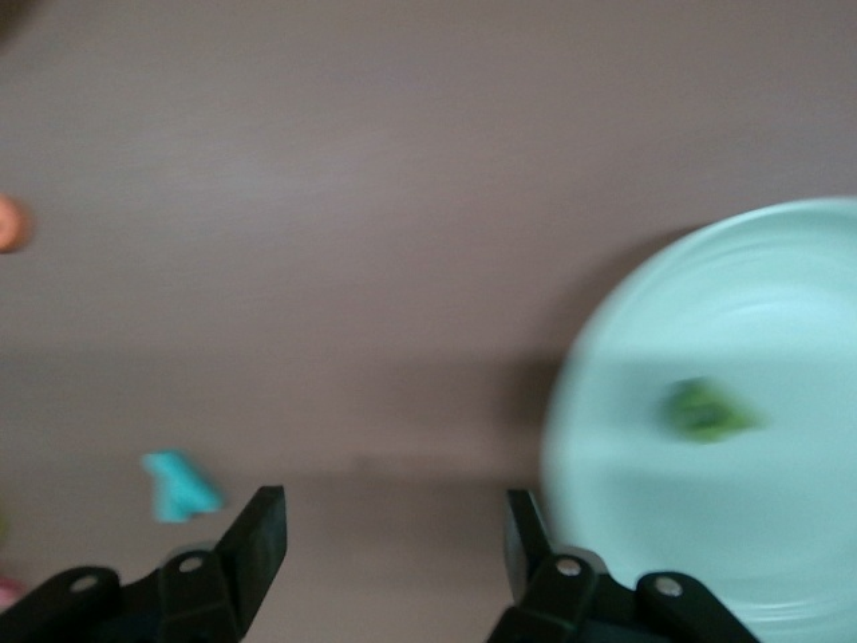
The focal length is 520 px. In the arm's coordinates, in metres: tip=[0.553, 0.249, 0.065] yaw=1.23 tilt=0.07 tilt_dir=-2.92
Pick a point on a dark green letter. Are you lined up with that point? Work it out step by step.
Dark green letter: pixel (706, 410)
Going straight down, the gripper lands at: (412, 447)
Offset right in the picture ≈ 0.127 m
Offset up in the picture ≈ 0.017 m
Picture right, in the arm's axes = (cos(yaw), sin(yaw)) = (cos(1.23), sin(1.23)) = (0.334, 0.942)
Picture up, in the arm's axes = (-sin(yaw), cos(yaw)) = (-0.942, 0.334)
Move = offset right * picture right + offset up * picture up = 0.127 * (0.334, 0.942) + 0.017 * (-0.942, 0.334) = (0.026, 0.125) m
New position = tip + move = (0.553, 0.249) + (0.026, 0.125) = (0.579, 0.374) m
Length of the move = sqrt(0.026^2 + 0.125^2) = 0.128 m
Lined up (within 0.02 m)? 0.128 >= 0.02, so no
